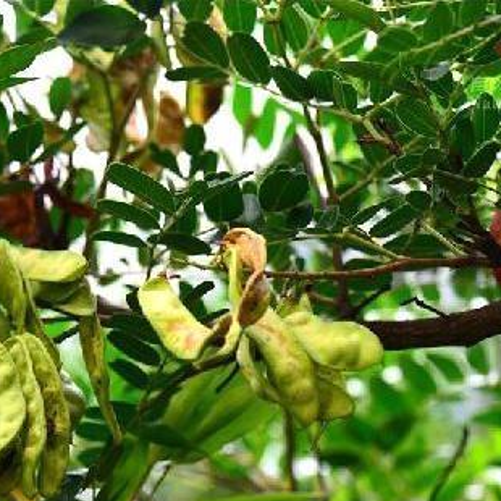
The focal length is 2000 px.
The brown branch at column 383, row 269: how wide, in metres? 0.005
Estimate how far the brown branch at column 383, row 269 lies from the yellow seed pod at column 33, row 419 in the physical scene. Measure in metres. 0.198
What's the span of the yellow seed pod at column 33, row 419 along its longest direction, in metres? 0.077
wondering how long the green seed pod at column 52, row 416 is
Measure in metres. 0.077
